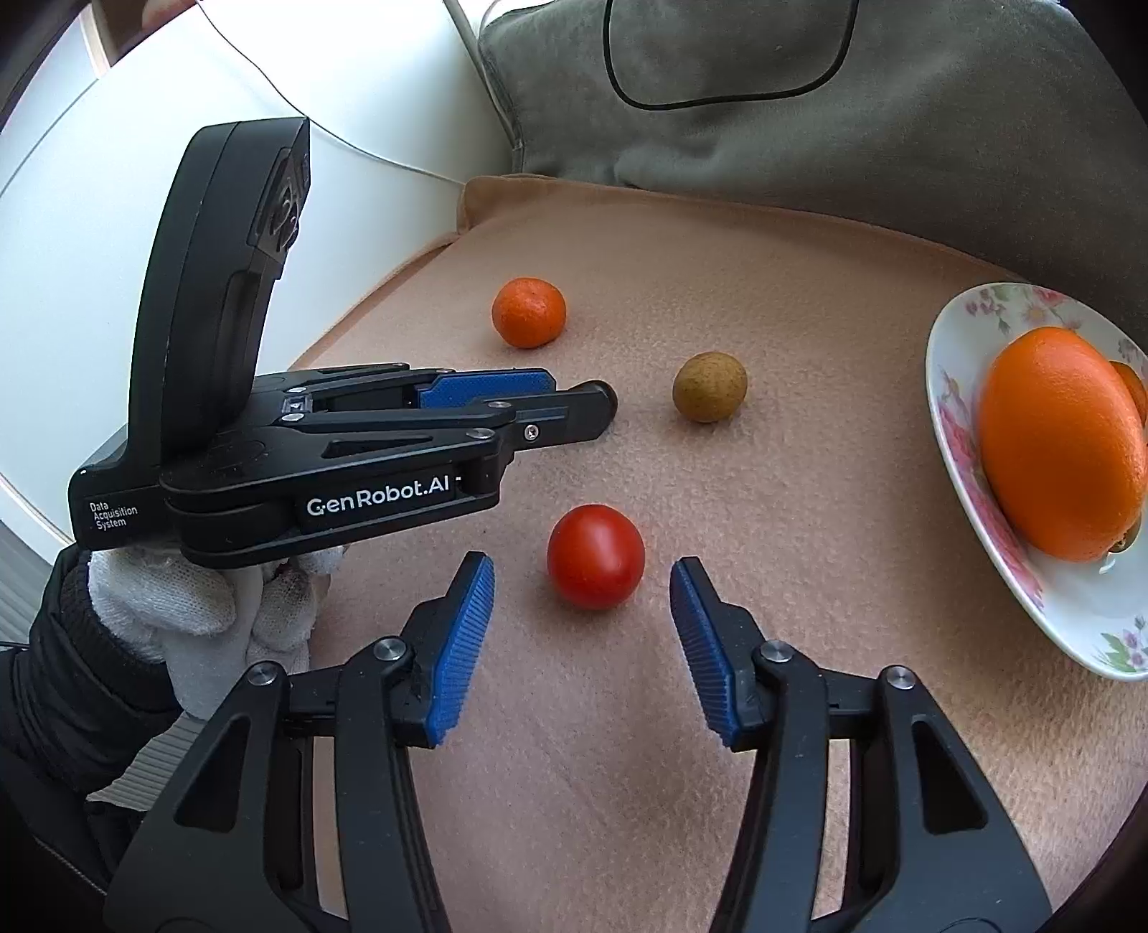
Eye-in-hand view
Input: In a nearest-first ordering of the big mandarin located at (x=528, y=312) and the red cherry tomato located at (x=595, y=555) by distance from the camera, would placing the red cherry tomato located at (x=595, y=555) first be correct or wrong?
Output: correct
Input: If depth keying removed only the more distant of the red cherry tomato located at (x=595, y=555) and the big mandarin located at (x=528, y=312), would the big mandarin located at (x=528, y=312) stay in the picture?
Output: no
